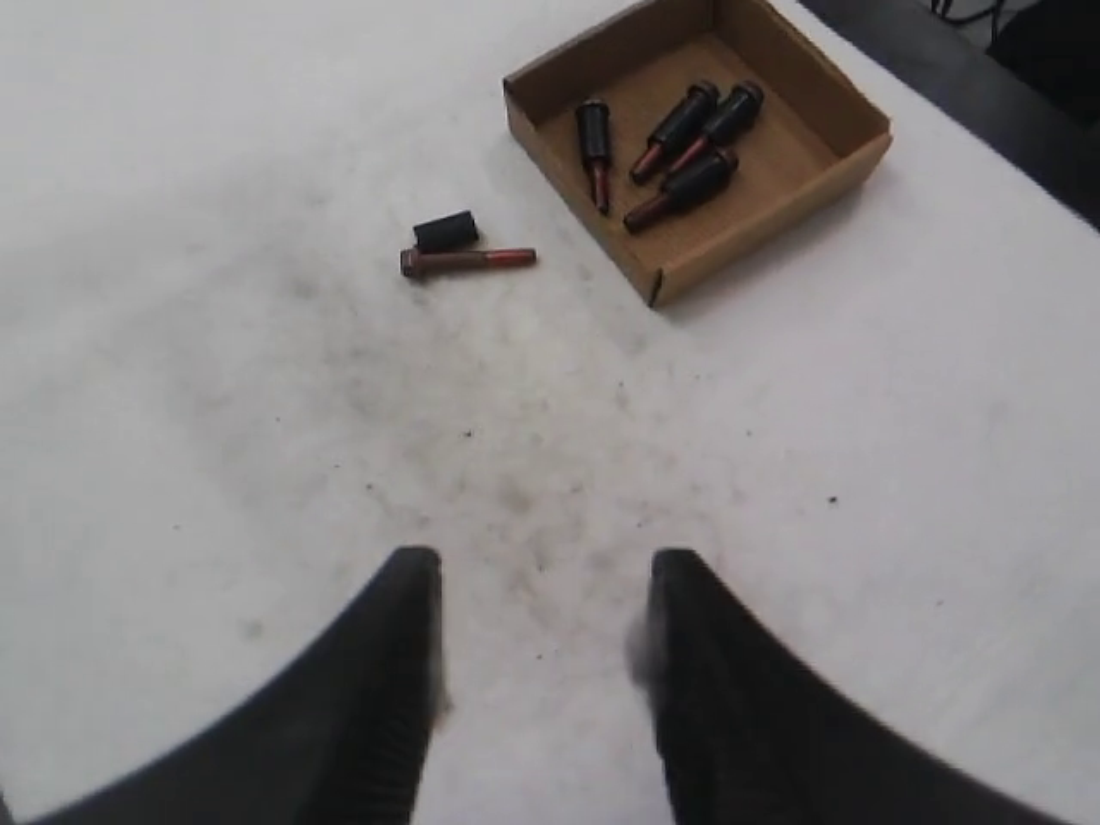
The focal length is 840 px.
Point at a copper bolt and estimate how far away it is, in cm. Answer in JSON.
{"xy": [418, 265], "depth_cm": 45.3}
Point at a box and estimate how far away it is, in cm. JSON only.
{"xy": [818, 138], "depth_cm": 49.0}
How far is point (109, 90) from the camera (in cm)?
52.8
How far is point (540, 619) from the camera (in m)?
0.389
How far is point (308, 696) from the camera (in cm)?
7.8
